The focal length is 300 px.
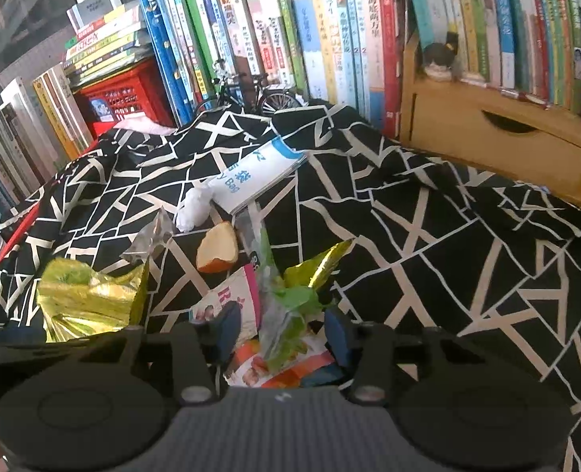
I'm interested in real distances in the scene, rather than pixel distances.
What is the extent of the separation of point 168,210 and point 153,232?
0.048 metres

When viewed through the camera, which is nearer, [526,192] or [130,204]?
[526,192]

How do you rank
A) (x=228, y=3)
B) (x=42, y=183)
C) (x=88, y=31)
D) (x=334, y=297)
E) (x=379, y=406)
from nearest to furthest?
(x=379, y=406) < (x=334, y=297) < (x=228, y=3) < (x=88, y=31) < (x=42, y=183)

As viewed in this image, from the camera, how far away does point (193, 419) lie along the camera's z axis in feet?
0.153

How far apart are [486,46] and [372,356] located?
37.7 centimetres

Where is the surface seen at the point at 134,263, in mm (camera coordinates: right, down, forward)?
(-172, 30, 294)

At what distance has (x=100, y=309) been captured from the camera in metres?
0.207

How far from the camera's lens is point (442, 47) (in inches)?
9.75

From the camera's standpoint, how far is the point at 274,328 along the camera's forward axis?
18.2 cm

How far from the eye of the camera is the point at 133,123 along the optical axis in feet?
1.433

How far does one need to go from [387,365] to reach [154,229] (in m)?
0.296

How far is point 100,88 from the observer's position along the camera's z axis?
42.1 cm

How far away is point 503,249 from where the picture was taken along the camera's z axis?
0.236 m

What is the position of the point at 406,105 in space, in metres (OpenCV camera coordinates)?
(0.137, -0.154, 0.306)

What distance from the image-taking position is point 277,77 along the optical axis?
0.379 meters

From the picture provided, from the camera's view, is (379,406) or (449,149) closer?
(379,406)

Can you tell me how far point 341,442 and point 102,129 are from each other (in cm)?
66.2

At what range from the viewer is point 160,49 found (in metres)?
0.348

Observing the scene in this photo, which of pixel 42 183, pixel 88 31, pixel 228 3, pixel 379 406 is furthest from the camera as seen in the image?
pixel 42 183

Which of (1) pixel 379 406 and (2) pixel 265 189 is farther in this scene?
(2) pixel 265 189

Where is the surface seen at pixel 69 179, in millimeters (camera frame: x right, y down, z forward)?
(-339, -88, 358)

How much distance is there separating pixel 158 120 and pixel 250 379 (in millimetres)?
442

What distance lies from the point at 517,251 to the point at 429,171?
0.405 feet
